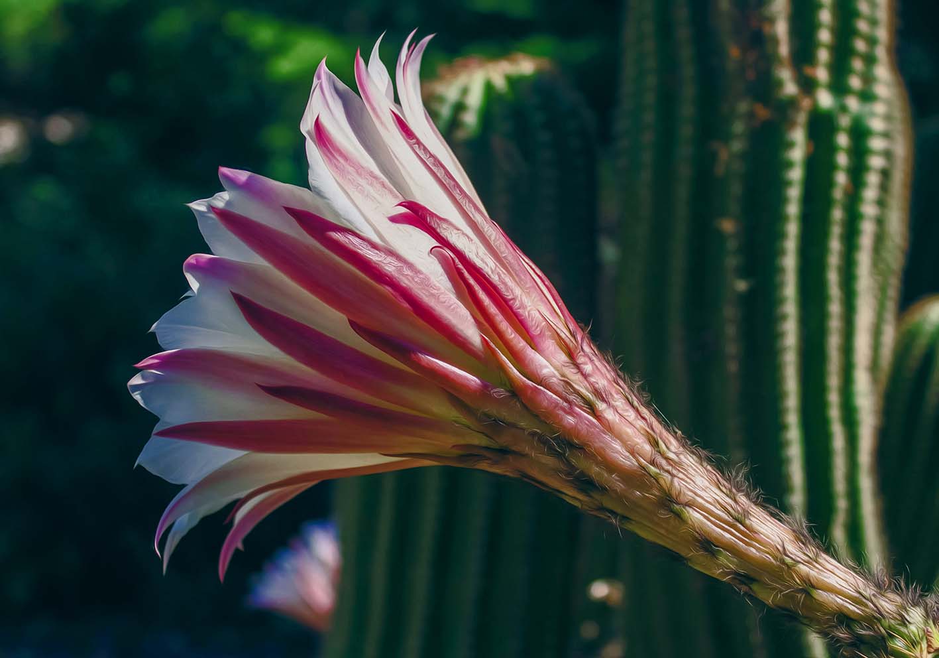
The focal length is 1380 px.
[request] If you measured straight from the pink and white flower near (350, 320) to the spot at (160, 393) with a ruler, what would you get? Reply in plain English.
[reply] Straight line: 47 mm.
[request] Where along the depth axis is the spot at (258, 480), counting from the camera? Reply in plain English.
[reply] I'd say 331 mm.
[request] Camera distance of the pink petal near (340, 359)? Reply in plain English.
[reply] 318 mm or so.
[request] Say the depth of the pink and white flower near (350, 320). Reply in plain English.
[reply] Depth: 316 mm.
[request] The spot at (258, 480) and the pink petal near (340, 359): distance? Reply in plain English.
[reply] They're about 38 mm apart.
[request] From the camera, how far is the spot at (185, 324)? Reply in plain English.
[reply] 324 mm from the camera.
